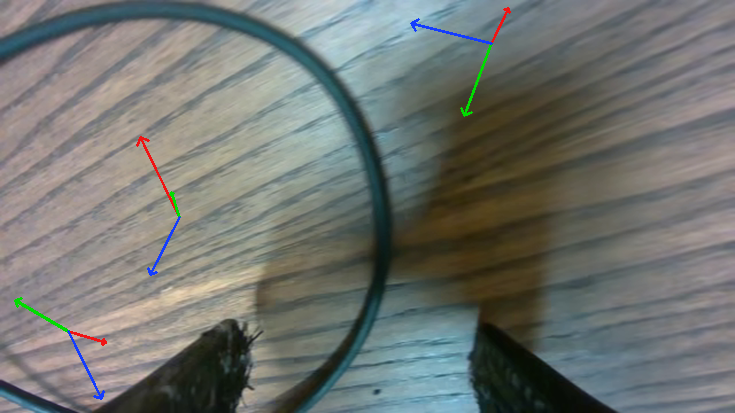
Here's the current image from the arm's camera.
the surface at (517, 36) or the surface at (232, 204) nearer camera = surface at (517, 36)
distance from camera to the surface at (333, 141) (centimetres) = 9.1
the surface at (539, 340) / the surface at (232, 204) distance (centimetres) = 8.8
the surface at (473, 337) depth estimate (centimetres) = 9.8
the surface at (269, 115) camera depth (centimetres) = 9.3
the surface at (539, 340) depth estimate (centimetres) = 9.5
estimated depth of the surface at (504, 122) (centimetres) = 8.3
